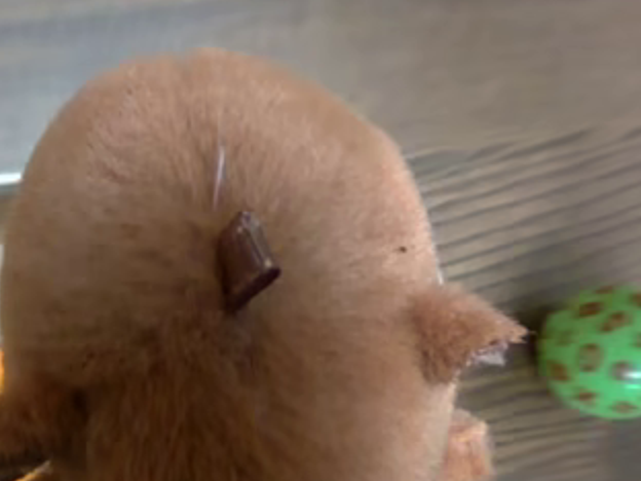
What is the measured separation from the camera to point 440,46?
381mm

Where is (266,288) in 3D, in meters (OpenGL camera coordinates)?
(-0.006, -0.005, -0.073)

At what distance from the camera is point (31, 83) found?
0.987ft

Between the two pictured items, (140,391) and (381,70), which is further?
(381,70)

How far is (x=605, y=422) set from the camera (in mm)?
377

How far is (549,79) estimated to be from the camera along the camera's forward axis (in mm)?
403

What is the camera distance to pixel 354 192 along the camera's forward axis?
0.268 feet

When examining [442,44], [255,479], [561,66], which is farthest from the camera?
[561,66]

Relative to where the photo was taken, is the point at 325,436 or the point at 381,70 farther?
the point at 381,70

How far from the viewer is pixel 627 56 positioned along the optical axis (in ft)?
1.396

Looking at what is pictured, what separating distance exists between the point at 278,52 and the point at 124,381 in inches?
11.78

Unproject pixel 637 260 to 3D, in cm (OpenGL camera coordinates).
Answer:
(18.1, -1.2, -40.3)

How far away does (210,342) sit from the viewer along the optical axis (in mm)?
70

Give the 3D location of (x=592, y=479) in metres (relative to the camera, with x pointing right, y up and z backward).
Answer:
(0.147, -0.130, -0.368)

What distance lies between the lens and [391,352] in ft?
0.246

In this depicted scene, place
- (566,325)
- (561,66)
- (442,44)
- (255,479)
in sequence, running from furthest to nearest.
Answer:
1. (561,66)
2. (442,44)
3. (566,325)
4. (255,479)

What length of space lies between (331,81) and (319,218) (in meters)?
0.287

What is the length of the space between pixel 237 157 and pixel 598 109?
1.245 ft

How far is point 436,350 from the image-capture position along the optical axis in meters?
0.076

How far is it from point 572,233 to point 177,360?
1.170 ft

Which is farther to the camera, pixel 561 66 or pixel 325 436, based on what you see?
pixel 561 66

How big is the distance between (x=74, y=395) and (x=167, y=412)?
11mm
